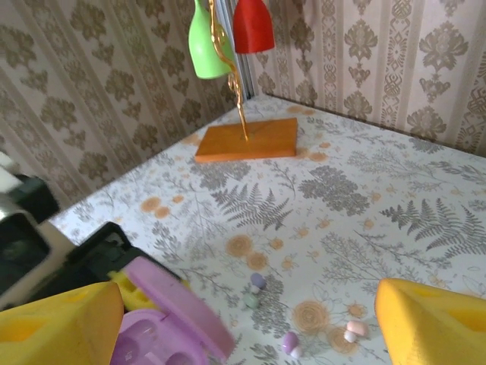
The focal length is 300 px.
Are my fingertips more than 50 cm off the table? No
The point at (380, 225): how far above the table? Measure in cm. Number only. 0.0
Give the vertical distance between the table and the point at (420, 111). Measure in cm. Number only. 4.5
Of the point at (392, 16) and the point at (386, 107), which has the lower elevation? point at (386, 107)
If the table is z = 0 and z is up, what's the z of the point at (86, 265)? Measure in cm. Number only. 23.6
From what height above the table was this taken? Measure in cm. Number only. 35.7
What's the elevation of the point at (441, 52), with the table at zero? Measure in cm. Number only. 15.1
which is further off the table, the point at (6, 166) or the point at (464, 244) point at (6, 166)
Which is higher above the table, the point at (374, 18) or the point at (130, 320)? point at (130, 320)
